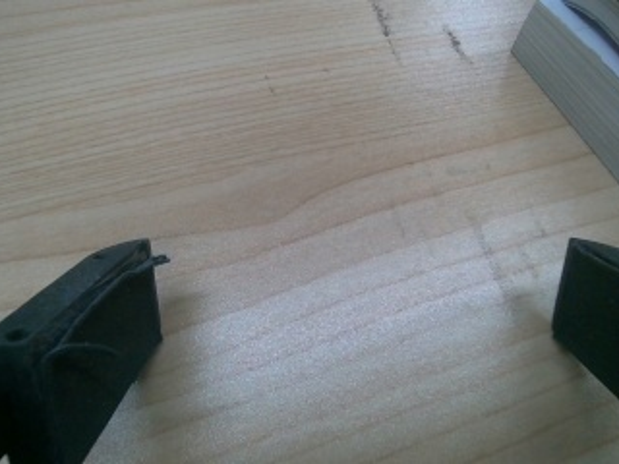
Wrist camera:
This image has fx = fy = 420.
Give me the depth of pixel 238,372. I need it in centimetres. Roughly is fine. 9 cm
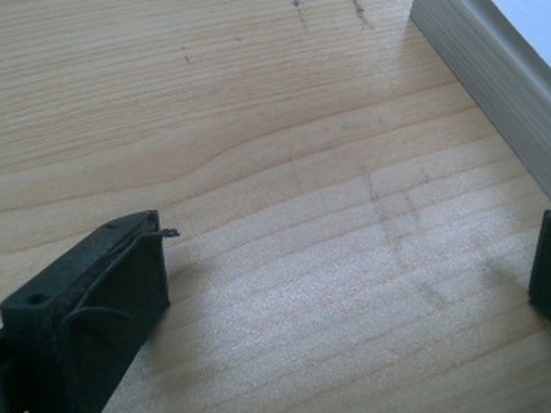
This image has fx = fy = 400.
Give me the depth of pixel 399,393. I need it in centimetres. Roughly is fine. 9 cm
